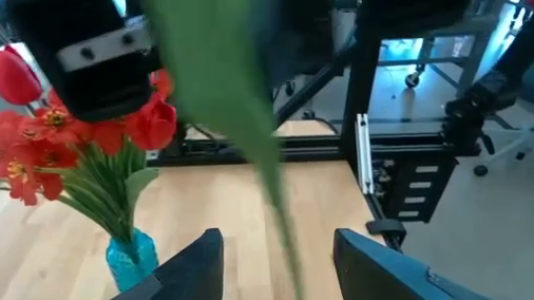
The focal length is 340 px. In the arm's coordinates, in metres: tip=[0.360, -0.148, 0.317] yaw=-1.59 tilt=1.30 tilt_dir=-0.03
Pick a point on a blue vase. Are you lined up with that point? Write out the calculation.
Blue vase: pixel (130, 270)
Where the gripper would land, going straight down: below the image
Offset right in the image ≈ -0.140 m
Offset up in the image ≈ 0.182 m
Image right, in the arm's axes = (cos(yaw), sin(yaw)) = (cos(-1.59), sin(-1.59)) = (-0.019, -1.000)
Image up, in the arm's axes = (-sin(yaw), cos(yaw)) = (1.000, -0.019)
Move = offset right × image right + offset up × image up = -0.140 × (-0.019, -1.000) + 0.182 × (1.000, -0.019) = (0.185, 0.137) m
Target = tip + move = (0.360, -0.148) + (0.185, 0.137) = (0.545, -0.011) m
Distance to move = √(0.185² + 0.137²) = 0.230 m
Lined up (within 0.02 m)? 0.230 ≥ 0.02, so no
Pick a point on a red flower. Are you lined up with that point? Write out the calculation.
Red flower: pixel (15, 79)
Where the gripper would land, going straight down: below the image
Offset right in the image ≈ -0.194 m
Offset up in the image ≈ 0.190 m
Image right, in the arm's axes = (cos(yaw), sin(yaw)) = (cos(-1.59), sin(-1.59)) = (-0.019, -1.000)
Image up, in the arm's axes = (-sin(yaw), cos(yaw)) = (1.000, -0.019)
Move = offset right × image right + offset up × image up = -0.194 × (-0.019, -1.000) + 0.190 × (1.000, -0.019) = (0.194, 0.190) m
Target = tip + move = (0.360, -0.148) + (0.194, 0.190) = (0.554, 0.042) m
Distance to move = √(0.194² + 0.190²) = 0.272 m
Lined up (within 0.02 m)? 0.272 ≥ 0.02, so no
